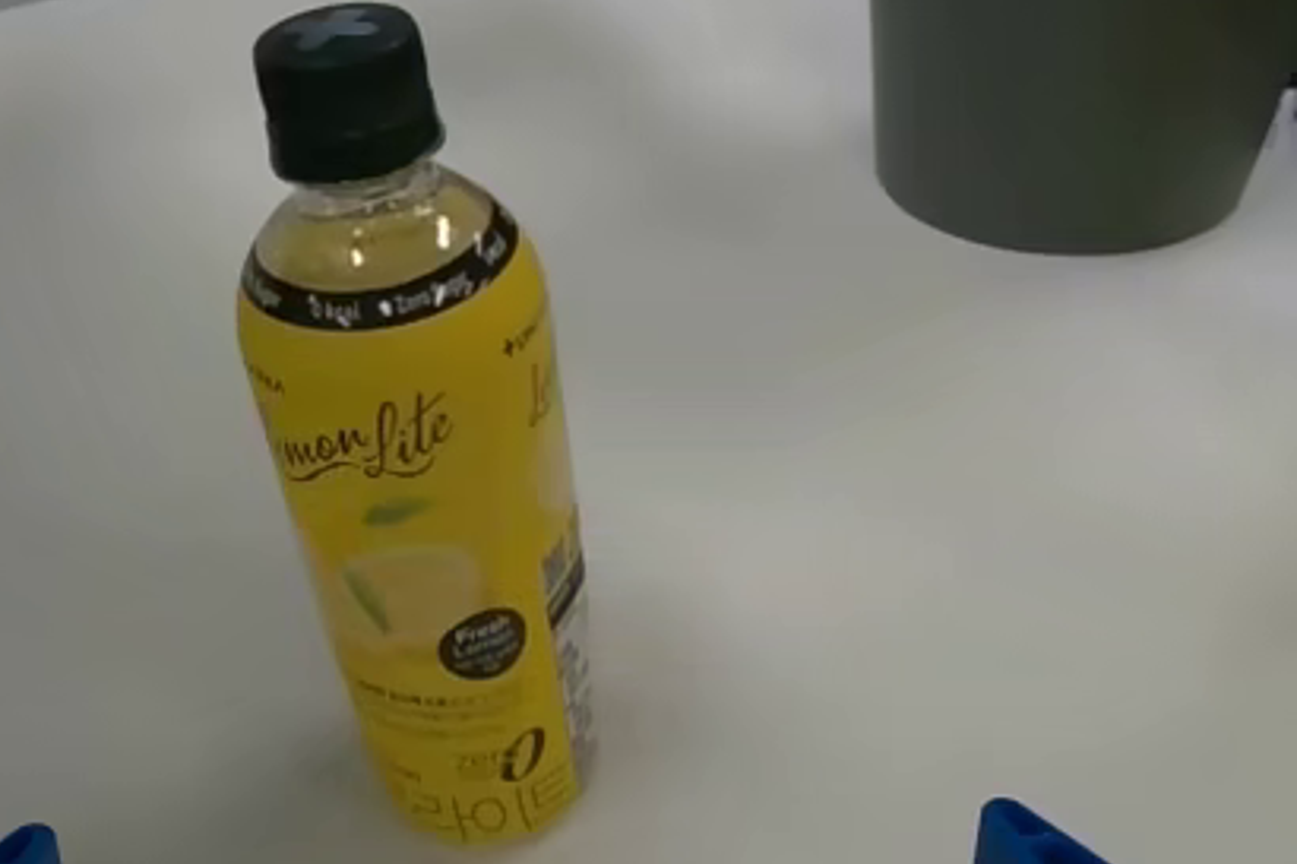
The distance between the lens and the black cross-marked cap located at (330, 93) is 8.2 in.
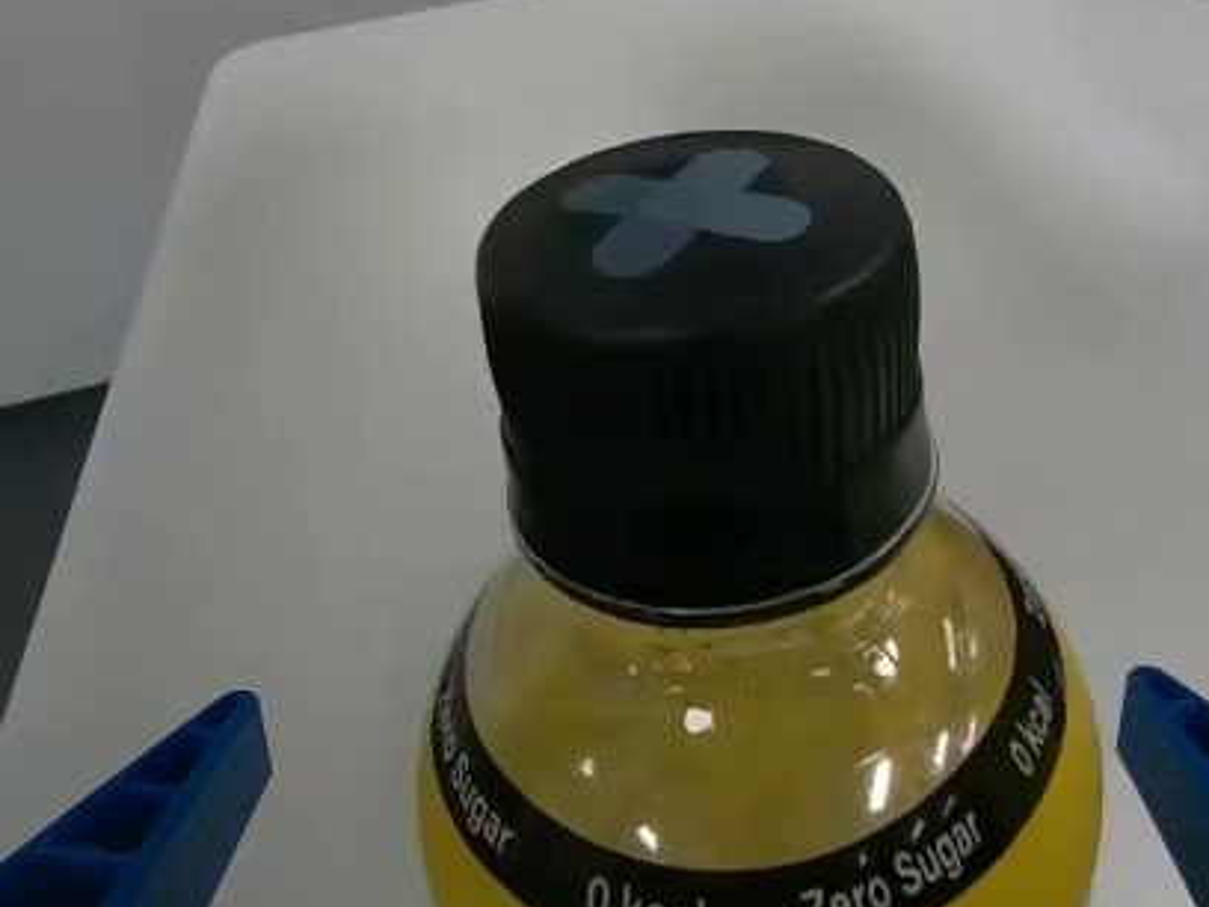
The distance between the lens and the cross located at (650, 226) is 3.0 in.
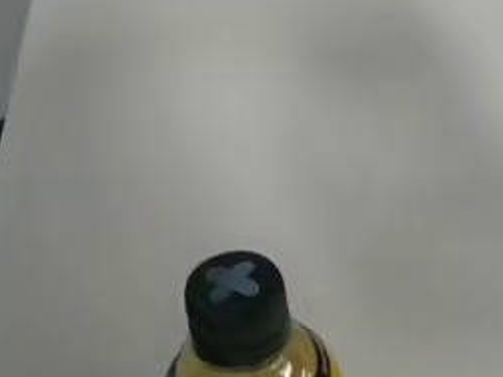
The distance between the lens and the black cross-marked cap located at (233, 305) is 9.0 in.
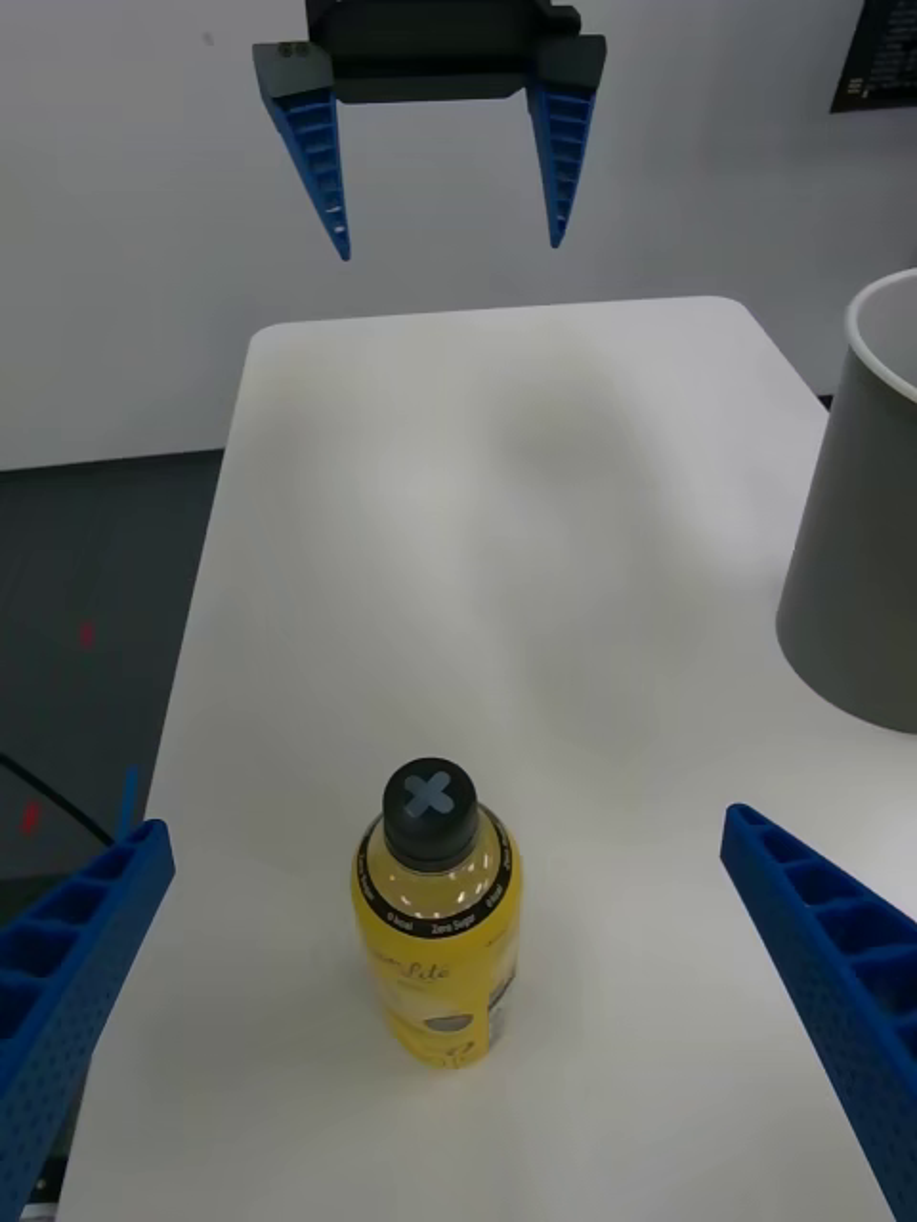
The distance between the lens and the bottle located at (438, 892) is 9.7 in.
